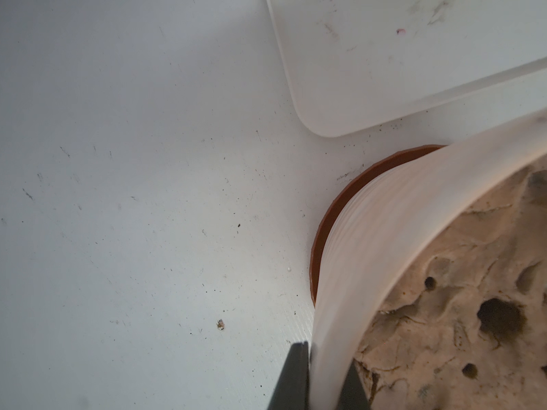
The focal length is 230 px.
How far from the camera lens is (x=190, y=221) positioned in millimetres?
234

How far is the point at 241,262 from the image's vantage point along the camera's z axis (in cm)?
22.9

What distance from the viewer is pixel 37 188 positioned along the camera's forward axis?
0.857 feet

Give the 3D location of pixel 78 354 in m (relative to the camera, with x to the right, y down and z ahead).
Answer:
(-0.215, 0.156, 0.275)

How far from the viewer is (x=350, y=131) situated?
0.191m

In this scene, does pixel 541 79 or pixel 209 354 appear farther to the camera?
pixel 209 354

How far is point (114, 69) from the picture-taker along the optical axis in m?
0.234

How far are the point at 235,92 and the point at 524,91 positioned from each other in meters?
0.245

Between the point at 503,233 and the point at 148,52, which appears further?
the point at 148,52

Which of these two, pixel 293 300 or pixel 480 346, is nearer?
pixel 480 346

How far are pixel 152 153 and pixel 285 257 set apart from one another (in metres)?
0.157

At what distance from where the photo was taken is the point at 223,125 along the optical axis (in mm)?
219

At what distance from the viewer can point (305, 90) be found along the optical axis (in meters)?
0.197

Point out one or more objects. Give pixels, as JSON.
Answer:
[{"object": "pot", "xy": [400, 219]}]

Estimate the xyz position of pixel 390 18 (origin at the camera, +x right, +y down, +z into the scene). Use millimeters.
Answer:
(95, -141, 182)

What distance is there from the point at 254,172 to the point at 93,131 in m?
0.160

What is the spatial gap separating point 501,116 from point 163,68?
0.971ft

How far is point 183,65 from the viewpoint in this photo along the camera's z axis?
0.221 m
